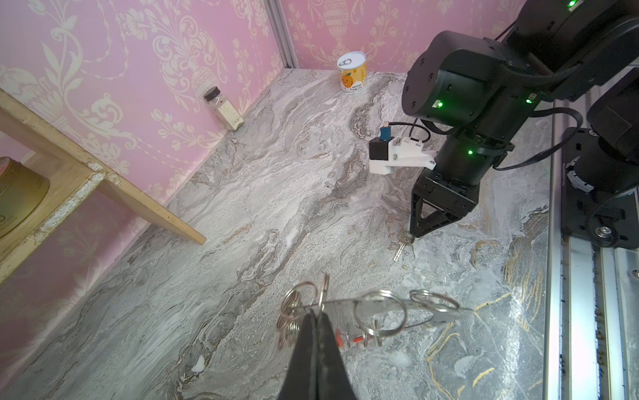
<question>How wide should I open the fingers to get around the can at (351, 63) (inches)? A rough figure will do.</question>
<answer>The can at (351, 63) is approximately 3 inches in width.</answer>
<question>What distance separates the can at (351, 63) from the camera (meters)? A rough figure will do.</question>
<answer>The camera sees the can at (351, 63) at a depth of 0.57 meters.</answer>
